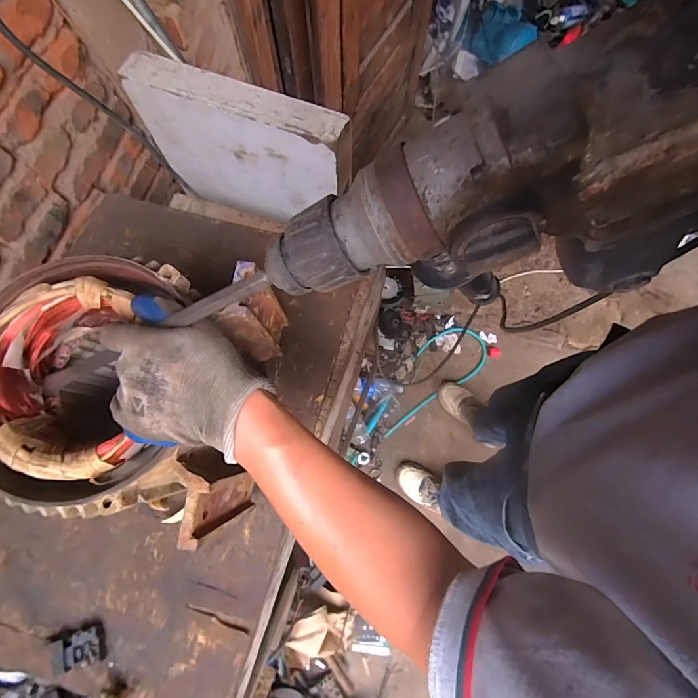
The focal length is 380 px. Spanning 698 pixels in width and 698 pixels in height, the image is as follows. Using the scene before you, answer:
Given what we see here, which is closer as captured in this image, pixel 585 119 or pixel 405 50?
pixel 585 119

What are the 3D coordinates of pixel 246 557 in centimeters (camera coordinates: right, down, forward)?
(-14.1, 28.7, 52.2)

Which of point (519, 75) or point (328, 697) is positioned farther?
point (328, 697)

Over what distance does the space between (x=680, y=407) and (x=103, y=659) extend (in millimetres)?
682

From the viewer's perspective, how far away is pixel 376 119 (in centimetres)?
127.7

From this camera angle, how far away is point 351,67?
0.947 m

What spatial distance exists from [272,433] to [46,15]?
79.3 cm

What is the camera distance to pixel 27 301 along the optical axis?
34.7cm

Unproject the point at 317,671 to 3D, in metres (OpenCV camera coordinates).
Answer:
(-0.101, 1.029, 1.211)

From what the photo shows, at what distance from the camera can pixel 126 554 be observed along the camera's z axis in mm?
523

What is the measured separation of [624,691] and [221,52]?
1.037 metres

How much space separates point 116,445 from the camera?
33.2cm

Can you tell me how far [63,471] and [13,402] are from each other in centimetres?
8.6

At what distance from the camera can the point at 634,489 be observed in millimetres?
238

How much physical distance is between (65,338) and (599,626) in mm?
472

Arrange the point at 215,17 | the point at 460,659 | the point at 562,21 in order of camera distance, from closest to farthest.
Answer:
the point at 460,659 → the point at 215,17 → the point at 562,21

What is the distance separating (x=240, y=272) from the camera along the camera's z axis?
14.89 inches

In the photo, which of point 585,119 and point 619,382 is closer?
point 585,119

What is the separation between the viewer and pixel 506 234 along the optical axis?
7.45 inches

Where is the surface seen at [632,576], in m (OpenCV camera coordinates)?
(0.149, 0.119, 0.199)

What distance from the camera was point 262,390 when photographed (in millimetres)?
303

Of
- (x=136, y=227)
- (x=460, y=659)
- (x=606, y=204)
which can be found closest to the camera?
(x=606, y=204)

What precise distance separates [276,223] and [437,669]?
1.977 ft
